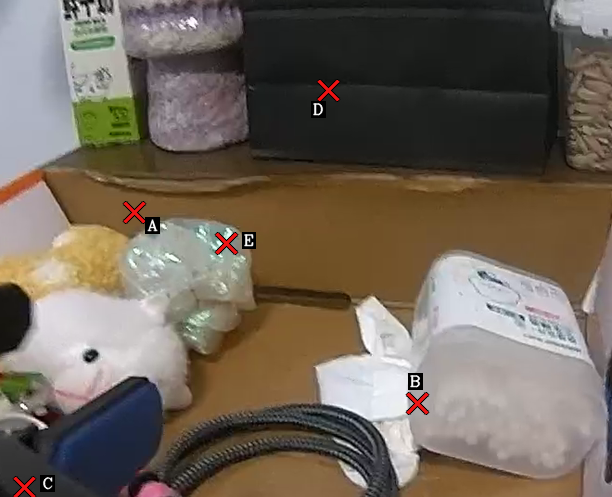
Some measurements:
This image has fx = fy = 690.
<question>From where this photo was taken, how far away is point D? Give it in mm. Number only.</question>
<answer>551</answer>
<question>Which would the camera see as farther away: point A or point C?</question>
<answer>point A</answer>
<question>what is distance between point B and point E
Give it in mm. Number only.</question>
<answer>125</answer>
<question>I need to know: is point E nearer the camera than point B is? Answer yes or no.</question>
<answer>No.</answer>
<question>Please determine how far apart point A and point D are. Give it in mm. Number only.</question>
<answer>231</answer>
